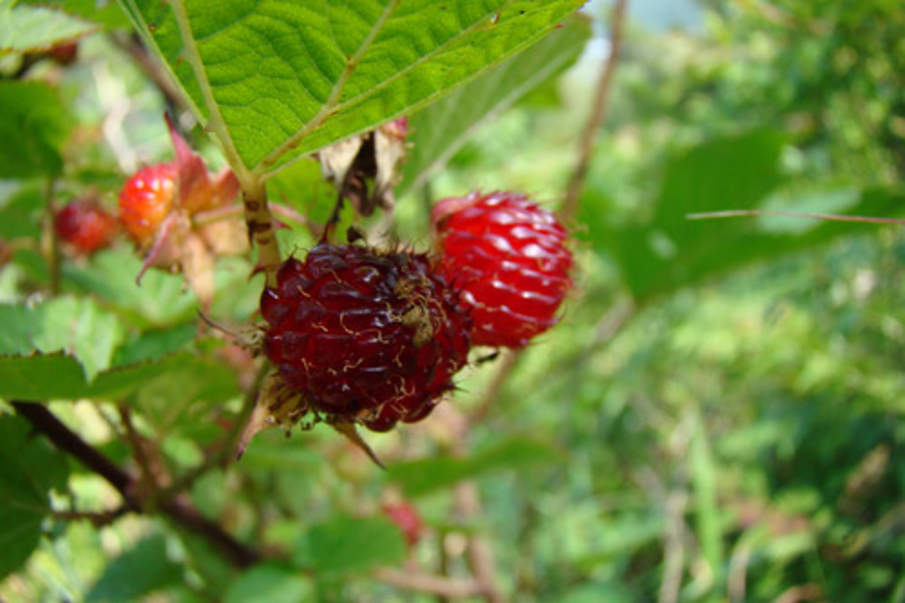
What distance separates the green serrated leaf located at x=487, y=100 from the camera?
10.5 centimetres

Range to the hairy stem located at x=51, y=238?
11.8 centimetres

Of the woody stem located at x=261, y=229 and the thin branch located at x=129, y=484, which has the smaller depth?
the woody stem

